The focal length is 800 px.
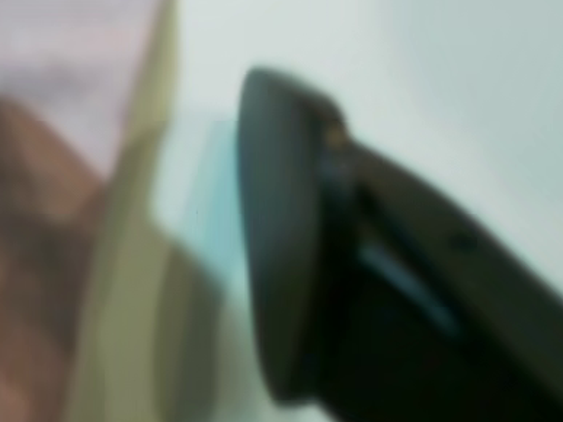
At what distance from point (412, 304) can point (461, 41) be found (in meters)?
0.058

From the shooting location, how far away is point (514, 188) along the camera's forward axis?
125 millimetres

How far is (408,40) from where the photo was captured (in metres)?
0.121

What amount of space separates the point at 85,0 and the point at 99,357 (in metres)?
0.054

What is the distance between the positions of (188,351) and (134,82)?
41 millimetres

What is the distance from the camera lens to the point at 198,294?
0.392ft

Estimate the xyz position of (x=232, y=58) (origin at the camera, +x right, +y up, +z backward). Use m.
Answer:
(-0.008, 0.022, -0.118)

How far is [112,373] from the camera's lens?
118 millimetres

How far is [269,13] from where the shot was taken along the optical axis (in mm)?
118

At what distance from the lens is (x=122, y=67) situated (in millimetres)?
115

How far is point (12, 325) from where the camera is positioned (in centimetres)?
11.4

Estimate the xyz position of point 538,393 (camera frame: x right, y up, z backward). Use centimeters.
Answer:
(1.8, -1.3, -6.5)

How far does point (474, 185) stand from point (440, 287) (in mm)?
51

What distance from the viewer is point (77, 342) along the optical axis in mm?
117

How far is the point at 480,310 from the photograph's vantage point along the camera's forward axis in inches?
2.83

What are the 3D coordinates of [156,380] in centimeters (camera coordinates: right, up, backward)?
(-1.9, -2.5, -11.9)
